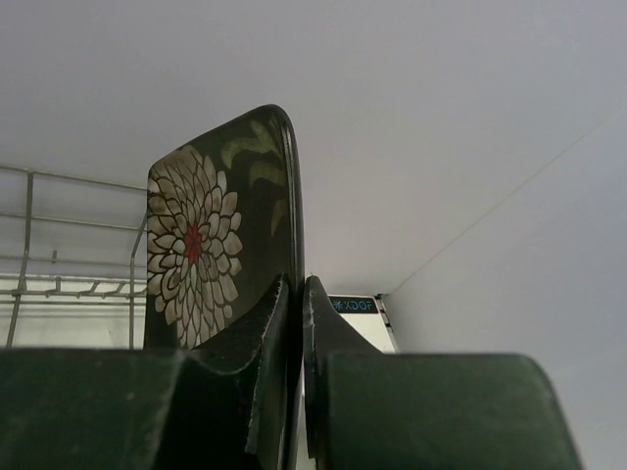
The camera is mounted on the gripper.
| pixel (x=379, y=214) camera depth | 542 millimetres. |
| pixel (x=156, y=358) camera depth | 34 millimetres. |
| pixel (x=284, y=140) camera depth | 152 millimetres. |
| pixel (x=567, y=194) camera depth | 517 millimetres. |
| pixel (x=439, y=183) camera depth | 517 millimetres. |
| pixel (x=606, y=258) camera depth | 473 millimetres. |
